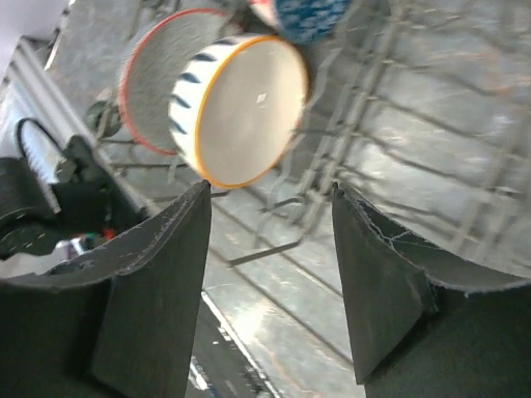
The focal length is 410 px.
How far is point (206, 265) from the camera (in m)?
0.390
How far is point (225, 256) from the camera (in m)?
0.377
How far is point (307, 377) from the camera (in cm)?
32.9
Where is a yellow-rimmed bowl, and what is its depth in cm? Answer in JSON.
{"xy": [238, 102], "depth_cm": 28.5}
